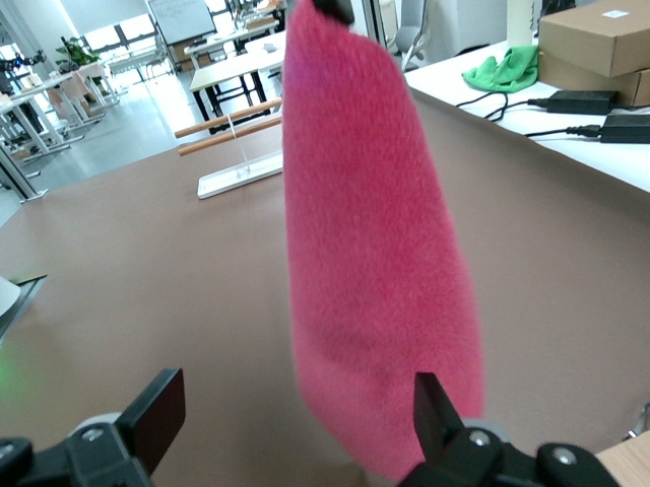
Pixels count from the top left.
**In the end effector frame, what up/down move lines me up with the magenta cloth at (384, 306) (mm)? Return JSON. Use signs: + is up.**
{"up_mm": 25}

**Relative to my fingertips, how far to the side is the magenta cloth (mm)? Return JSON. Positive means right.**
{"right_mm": 39}

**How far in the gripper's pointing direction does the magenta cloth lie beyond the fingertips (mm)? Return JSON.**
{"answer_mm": 34}

